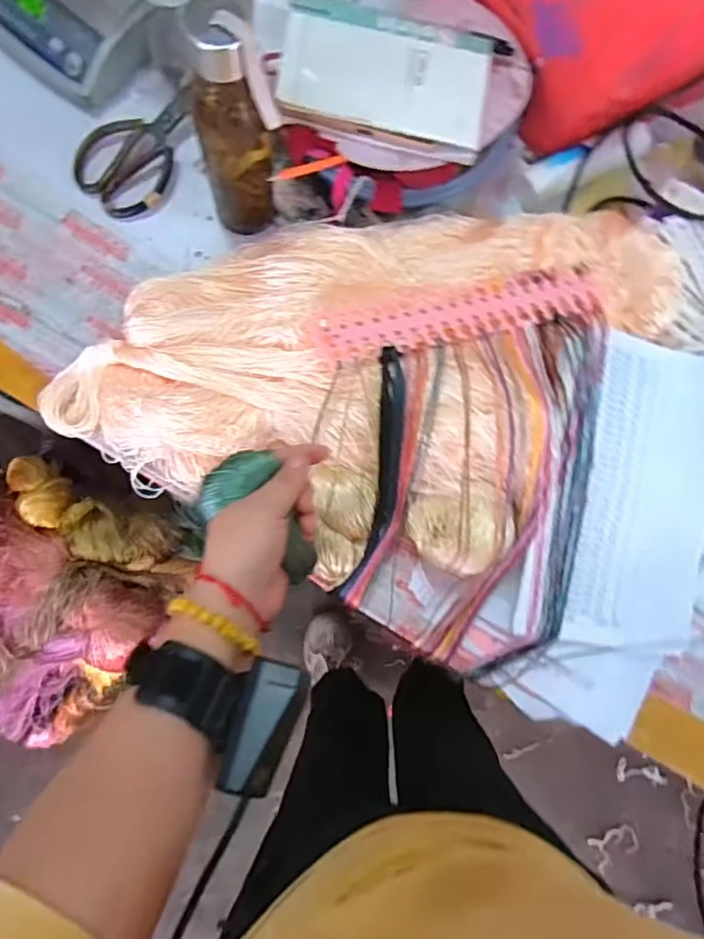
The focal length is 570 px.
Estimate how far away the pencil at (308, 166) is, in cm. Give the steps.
Opposite edges: (270, 179), (346, 159)
Physical size across the view ≈ 7.6 cm
Apparent size = √((346 - 270)² + (179 - 159)²) = 79 px
Depth = focal length · physical size / apparent size = 570 · 7.6 / 79 = 54.8 cm
